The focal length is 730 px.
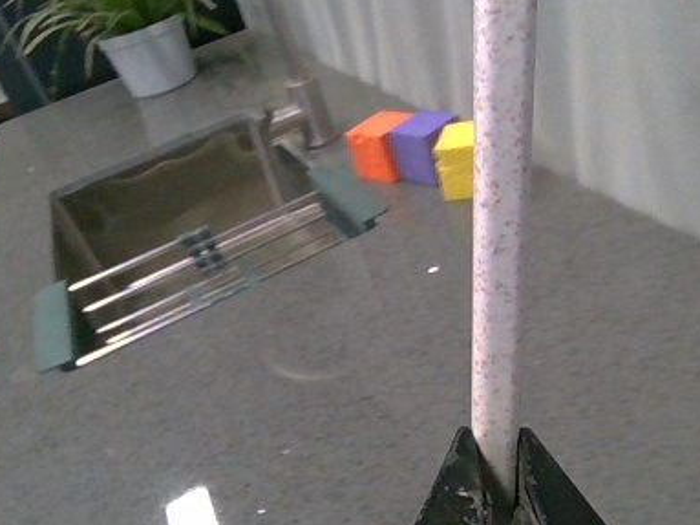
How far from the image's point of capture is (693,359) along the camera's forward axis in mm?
456

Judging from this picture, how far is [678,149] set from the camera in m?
0.548

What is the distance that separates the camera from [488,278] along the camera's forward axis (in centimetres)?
8.5

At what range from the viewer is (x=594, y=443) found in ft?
1.394

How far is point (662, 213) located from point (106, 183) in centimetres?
88.0

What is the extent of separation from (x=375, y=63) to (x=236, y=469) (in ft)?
2.422

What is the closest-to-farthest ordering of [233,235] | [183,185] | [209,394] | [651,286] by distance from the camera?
[651,286], [209,394], [233,235], [183,185]

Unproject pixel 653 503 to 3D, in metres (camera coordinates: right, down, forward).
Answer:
(0.164, 0.131, 0.377)

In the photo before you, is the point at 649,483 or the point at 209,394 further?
the point at 209,394

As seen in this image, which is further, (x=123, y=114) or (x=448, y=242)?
(x=123, y=114)

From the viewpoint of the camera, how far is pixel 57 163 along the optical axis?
1311mm

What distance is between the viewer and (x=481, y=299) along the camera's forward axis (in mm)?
86

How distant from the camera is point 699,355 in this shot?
18.02 inches

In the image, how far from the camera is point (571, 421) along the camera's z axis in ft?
1.467

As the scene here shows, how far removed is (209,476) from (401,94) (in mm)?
684

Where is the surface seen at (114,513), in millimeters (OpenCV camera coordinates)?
(-163, 174, 514)

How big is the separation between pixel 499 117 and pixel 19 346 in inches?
30.80

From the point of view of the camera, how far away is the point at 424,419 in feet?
1.615

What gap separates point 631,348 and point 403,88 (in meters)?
0.640

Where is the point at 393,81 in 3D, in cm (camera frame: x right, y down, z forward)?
(6.5, -26.1, 105.9)

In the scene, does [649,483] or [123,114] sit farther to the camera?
[123,114]

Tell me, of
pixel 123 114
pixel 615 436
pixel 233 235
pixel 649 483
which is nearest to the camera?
pixel 649 483
